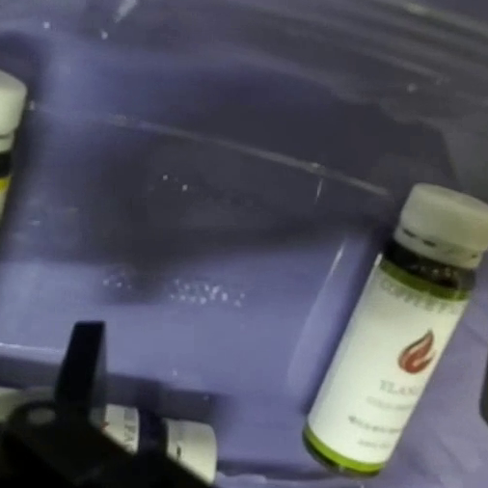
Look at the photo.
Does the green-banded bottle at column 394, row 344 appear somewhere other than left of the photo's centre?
Yes
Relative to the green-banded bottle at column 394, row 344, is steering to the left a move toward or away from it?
Away from
